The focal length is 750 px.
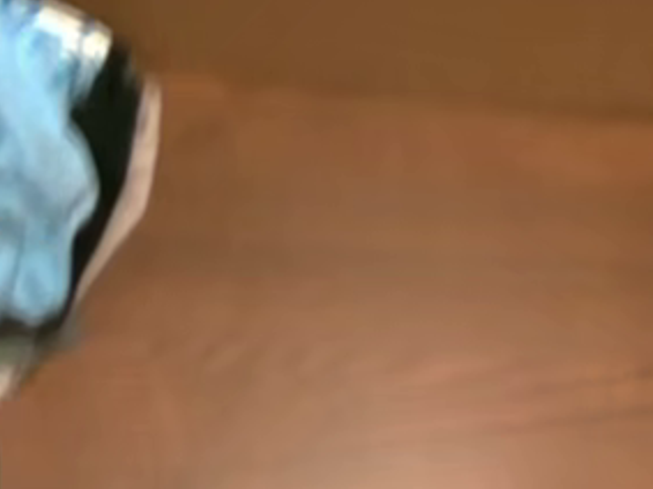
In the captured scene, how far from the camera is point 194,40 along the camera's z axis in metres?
0.611

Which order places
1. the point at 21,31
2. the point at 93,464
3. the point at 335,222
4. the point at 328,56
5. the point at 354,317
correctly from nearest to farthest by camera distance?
the point at 21,31 → the point at 93,464 → the point at 354,317 → the point at 335,222 → the point at 328,56

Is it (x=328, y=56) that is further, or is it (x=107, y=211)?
(x=328, y=56)

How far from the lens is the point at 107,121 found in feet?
1.568

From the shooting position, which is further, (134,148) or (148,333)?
(134,148)

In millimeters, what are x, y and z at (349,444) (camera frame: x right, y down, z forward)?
(15, 129, 496)

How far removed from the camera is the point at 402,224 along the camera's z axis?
593 mm

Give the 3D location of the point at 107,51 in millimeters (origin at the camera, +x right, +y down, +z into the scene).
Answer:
(-140, -124, 478)

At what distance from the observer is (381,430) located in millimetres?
504

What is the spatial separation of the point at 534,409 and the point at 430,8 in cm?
31.2

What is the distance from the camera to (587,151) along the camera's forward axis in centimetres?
66.5

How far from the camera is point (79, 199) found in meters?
0.423

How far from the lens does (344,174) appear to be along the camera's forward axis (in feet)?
2.005

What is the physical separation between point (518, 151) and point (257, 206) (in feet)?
0.784

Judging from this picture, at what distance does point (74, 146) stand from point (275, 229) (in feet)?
0.606

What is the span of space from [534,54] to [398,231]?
0.197m

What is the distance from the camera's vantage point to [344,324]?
541mm

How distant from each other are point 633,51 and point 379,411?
37.5cm

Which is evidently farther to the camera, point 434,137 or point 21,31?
point 434,137

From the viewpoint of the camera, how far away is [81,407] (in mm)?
484

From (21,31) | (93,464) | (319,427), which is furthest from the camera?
(319,427)

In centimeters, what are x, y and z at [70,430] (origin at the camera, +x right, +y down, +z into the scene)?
(-15.7, 11.4, 47.7)

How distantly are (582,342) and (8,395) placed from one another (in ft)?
1.307
